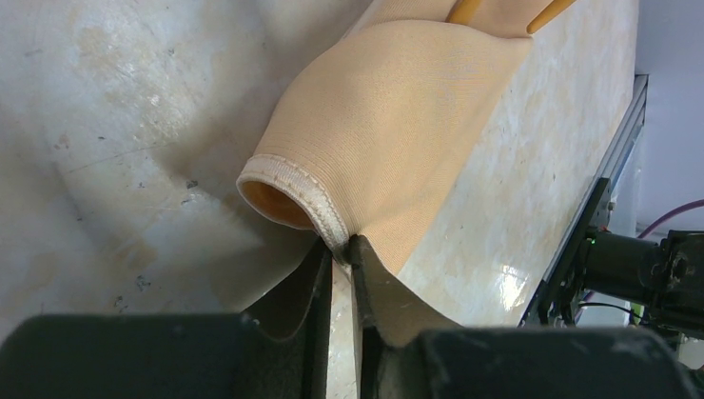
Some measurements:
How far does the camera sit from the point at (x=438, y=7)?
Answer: 0.17 m from the camera.
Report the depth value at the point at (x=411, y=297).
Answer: Roughly 0.09 m.
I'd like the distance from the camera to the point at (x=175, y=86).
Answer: Roughly 0.10 m.
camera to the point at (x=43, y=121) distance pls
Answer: The camera is 0.08 m from the point at (x=43, y=121).
